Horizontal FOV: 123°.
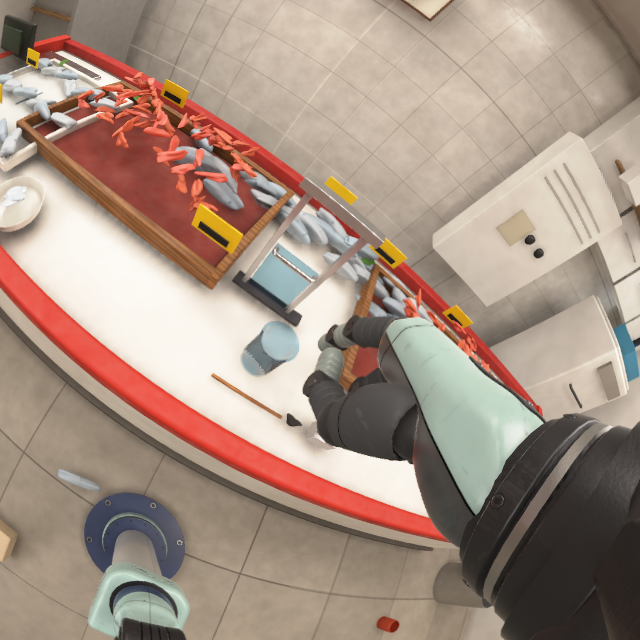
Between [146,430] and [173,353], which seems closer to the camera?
[173,353]

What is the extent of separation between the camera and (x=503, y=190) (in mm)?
1515

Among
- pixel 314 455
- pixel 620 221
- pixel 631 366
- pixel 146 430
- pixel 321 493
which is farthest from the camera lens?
pixel 631 366

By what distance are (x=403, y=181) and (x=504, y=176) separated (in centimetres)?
75.3

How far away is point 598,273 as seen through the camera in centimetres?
178.1

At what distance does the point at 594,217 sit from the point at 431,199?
121.6 cm

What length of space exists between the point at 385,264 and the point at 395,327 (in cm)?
119.5

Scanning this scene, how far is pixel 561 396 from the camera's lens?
1829 mm

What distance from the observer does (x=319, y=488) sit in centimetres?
59.7

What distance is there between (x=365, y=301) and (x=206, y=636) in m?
1.791

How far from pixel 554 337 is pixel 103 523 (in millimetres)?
3126

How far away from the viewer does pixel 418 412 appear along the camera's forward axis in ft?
0.288

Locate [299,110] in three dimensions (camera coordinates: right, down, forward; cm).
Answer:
(-14.7, -150.2, 177.7)

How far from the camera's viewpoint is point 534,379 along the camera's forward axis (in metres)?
1.882

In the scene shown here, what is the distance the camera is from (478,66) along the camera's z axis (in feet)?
3.888

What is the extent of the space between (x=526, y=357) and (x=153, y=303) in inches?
101.50

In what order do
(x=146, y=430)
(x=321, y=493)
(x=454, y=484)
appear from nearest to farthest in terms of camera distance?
(x=454, y=484) < (x=321, y=493) < (x=146, y=430)

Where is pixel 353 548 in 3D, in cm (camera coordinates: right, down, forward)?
(21.0, 143.0, 148.3)

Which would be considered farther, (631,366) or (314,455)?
(631,366)

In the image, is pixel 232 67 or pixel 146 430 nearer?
pixel 146 430

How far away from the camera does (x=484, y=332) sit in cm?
271.5

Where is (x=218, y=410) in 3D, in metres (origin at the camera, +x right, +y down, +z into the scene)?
(-0.230, 0.205, 0.631)

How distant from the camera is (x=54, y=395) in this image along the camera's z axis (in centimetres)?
98.2
